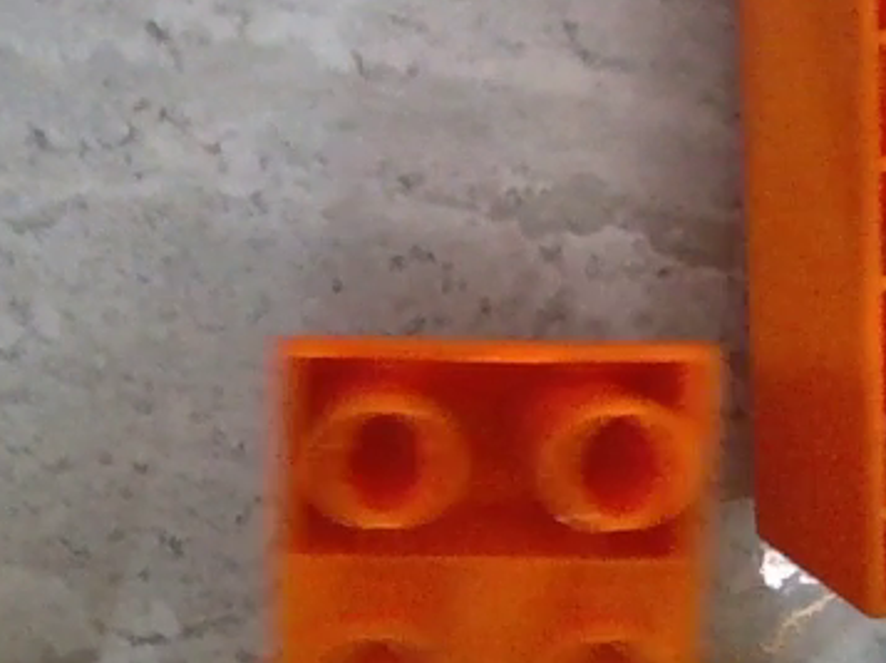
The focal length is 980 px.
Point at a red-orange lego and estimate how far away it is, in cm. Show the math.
Pixel: (490, 535)
Endpoints: (279, 641), (696, 651)
Size in pixels = sqrt((696 - 279)^2 + (651 - 641)^2) = 417 px
Real size: about 3.0 cm
Distance = focal length * real size / size in pixels = 980 * 3.0 / 417 = 7.1 cm
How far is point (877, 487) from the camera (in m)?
0.067
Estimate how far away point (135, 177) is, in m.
0.086
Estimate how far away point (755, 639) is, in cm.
9.2
